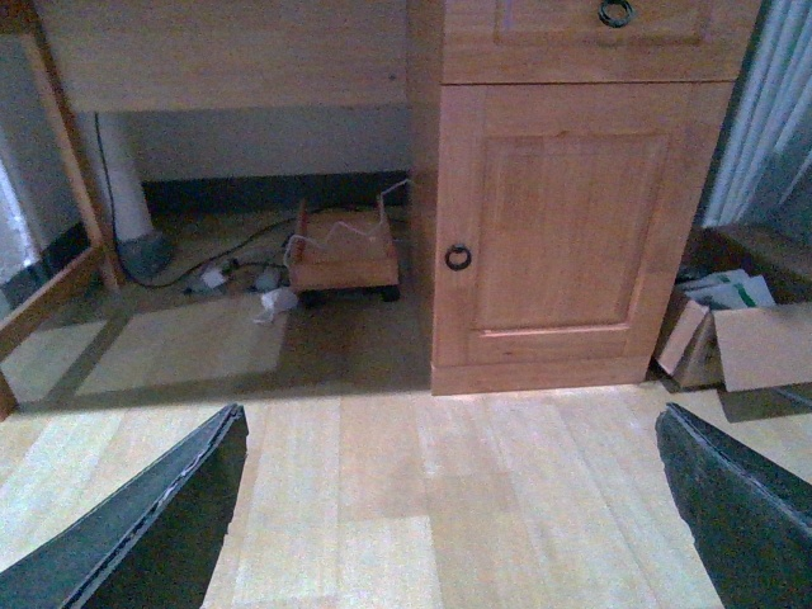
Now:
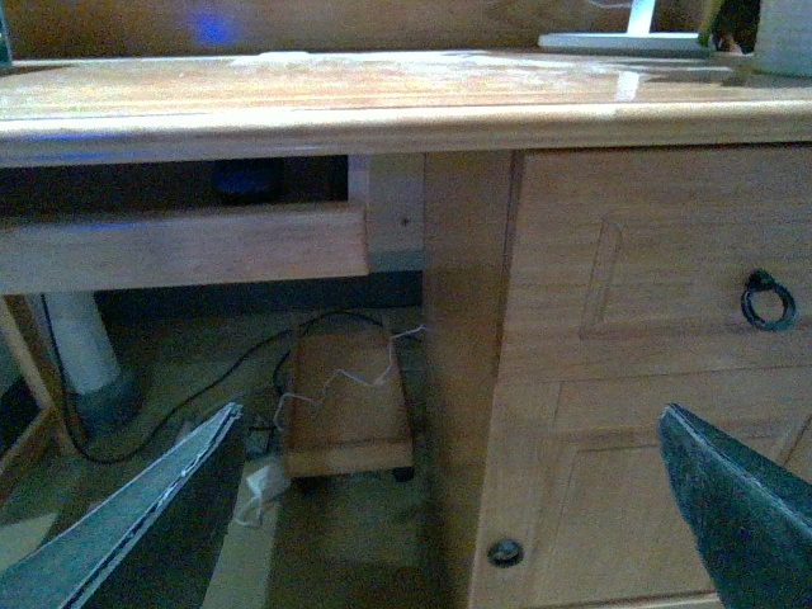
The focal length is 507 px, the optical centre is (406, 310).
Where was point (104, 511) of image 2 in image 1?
on the gripper
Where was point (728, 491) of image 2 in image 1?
on the gripper
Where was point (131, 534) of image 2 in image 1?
on the gripper
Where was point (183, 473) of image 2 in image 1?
on the gripper
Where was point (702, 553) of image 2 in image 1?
on the gripper
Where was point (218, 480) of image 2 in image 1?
on the gripper
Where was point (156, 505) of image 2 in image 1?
on the gripper
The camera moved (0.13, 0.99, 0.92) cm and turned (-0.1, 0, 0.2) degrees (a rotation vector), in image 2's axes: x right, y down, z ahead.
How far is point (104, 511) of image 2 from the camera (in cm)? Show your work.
In image 1: it moves with the camera, so can't triangulate
Estimated depth ≈ 7.0 cm
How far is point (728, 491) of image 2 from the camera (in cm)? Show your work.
In image 1: it moves with the camera, so can't triangulate
Estimated depth ≈ 8.1 cm
